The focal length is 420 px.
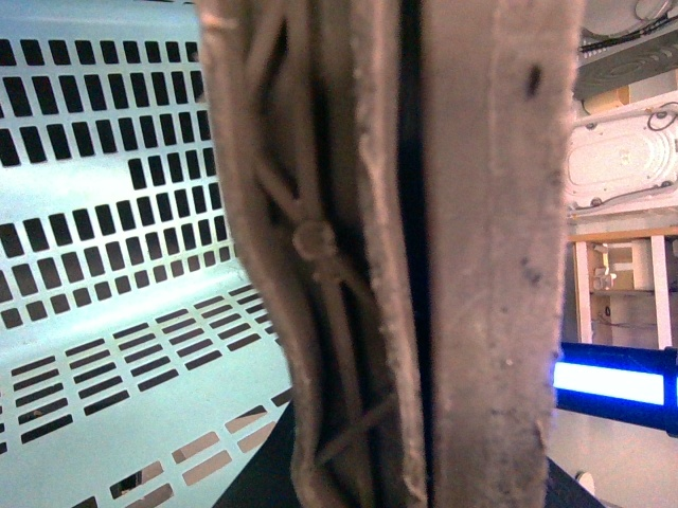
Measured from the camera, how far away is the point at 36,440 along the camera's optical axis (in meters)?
0.22

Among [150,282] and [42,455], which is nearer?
[42,455]

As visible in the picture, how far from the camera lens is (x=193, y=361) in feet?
0.90

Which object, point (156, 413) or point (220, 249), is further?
point (220, 249)

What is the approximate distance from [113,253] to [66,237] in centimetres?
3.0

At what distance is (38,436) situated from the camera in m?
0.23

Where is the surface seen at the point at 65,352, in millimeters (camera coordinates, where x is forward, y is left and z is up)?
(283, 185, -63)

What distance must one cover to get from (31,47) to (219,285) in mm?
193

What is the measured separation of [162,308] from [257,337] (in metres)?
0.08

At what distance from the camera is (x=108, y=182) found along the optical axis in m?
0.28

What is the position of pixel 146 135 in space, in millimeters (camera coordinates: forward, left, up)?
(283, 129, 83)

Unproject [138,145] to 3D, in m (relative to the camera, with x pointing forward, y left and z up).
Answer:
(0.281, 0.134, 0.076)

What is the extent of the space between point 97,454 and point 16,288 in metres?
0.12

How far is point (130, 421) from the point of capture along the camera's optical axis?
234 millimetres

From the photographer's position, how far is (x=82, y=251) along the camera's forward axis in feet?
0.91

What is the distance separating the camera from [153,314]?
1.037 ft

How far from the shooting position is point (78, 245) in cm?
27.6

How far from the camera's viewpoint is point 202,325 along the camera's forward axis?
30.8 cm

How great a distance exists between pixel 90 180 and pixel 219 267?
112 mm

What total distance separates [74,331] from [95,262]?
0.164ft
